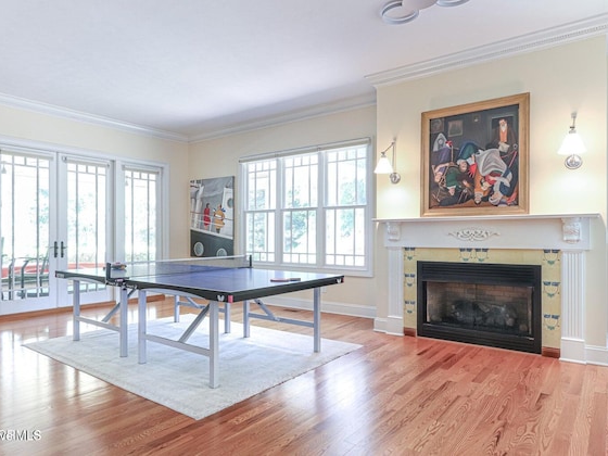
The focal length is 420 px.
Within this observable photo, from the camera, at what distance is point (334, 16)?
3.34m

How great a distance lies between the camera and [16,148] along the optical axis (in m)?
5.39

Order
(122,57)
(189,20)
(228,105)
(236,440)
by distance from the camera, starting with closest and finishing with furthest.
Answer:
(236,440) < (189,20) < (122,57) < (228,105)

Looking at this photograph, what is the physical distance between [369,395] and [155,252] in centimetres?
519

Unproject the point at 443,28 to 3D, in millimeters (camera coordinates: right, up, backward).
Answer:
(1188, 1700, -3589)

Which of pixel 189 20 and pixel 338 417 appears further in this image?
pixel 189 20

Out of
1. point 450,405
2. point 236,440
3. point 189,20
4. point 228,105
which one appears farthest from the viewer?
point 228,105

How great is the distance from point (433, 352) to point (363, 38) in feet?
9.57

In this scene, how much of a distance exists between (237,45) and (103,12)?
1124 millimetres

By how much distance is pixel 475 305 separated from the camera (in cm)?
421

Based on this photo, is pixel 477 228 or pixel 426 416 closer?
pixel 426 416

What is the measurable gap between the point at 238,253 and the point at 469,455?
5.07 m

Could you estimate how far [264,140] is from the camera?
643 cm

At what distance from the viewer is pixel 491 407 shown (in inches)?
105

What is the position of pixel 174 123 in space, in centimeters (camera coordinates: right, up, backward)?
(-207, 167, -659)

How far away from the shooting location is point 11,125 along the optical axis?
17.4ft

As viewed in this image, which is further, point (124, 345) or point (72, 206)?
point (72, 206)

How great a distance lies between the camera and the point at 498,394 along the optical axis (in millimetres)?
2862

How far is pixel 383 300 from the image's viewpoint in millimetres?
4653

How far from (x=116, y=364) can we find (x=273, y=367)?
4.27 feet

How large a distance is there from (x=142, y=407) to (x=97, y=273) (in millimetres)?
1779

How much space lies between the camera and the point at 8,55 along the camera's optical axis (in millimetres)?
3969

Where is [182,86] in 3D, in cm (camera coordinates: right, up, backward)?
(-144, 168, -489)
